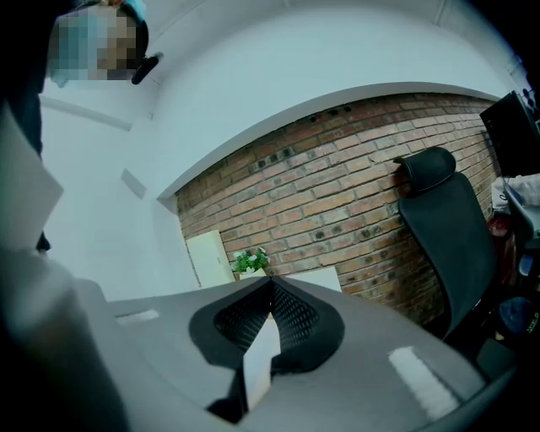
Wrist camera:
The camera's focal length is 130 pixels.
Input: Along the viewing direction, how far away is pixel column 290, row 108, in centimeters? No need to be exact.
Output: 43 centimeters.
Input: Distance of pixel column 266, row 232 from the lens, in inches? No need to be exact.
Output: 24 inches.
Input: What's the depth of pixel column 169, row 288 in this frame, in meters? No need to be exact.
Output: 0.60 meters.
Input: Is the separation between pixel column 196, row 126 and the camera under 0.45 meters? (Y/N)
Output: N.
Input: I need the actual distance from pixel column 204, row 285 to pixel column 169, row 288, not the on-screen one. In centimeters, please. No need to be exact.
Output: 24 centimeters.
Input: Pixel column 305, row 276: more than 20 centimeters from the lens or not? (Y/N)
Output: Y.
